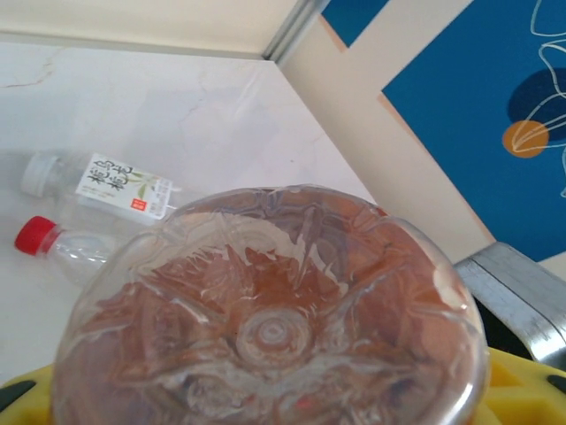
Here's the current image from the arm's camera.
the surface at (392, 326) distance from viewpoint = 0.063 meters.
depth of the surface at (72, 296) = 0.307 meters.
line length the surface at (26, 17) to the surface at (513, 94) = 0.698 meters.
